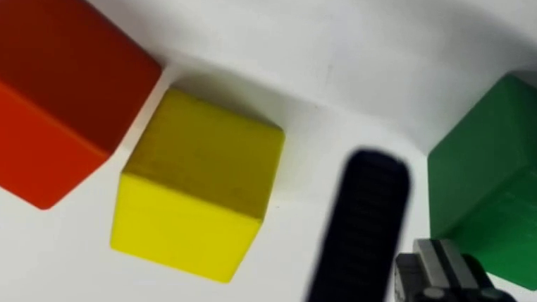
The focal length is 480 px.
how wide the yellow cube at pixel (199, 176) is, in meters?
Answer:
Around 0.049 meters
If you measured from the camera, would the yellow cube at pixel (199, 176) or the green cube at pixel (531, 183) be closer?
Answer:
The green cube
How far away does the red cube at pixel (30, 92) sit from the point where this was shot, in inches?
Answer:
Around 5.6 inches
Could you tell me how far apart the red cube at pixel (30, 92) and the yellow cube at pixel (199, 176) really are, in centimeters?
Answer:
Around 5.5 centimeters
